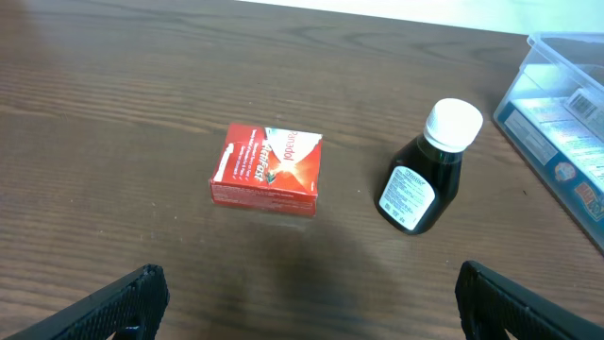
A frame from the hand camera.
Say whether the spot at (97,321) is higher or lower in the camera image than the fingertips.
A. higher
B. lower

B

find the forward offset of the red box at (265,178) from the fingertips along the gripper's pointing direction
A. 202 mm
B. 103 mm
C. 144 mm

C

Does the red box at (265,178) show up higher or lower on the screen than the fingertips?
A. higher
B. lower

A

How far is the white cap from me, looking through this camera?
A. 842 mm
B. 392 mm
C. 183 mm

C

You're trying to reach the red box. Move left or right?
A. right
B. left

B

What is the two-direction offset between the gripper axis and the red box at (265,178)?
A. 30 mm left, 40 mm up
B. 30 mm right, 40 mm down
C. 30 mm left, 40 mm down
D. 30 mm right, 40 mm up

C

